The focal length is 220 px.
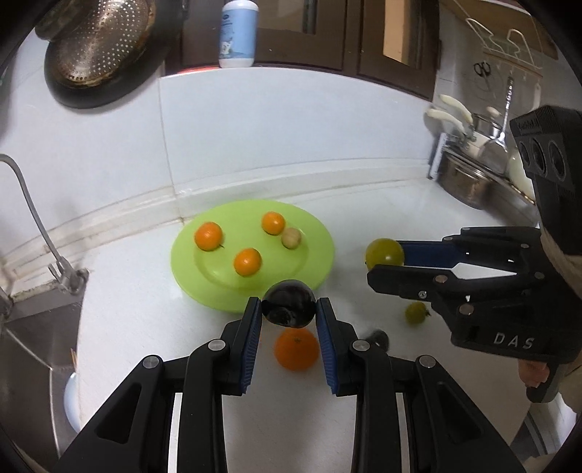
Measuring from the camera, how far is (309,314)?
0.114 metres

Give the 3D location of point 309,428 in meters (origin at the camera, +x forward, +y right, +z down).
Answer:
(0.142, 0.017, 0.154)

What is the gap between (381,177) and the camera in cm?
50.7

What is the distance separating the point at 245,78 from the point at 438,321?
1.430 feet

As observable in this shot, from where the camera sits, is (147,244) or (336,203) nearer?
(147,244)

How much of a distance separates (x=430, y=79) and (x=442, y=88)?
50 mm

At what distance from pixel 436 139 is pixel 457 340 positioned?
0.712m

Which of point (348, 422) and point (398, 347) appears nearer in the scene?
point (348, 422)

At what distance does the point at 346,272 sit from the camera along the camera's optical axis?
28.4 centimetres

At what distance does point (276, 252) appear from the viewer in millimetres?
301

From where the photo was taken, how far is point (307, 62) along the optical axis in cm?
33.4

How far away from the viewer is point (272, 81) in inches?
11.24

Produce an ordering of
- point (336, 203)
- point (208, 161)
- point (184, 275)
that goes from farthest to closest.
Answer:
1. point (336, 203)
2. point (208, 161)
3. point (184, 275)

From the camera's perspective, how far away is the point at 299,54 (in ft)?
1.040

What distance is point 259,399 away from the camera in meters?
0.162

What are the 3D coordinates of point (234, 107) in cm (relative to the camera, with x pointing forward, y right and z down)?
(29.2, -8.3, -21.7)

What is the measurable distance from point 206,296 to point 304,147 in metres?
0.315
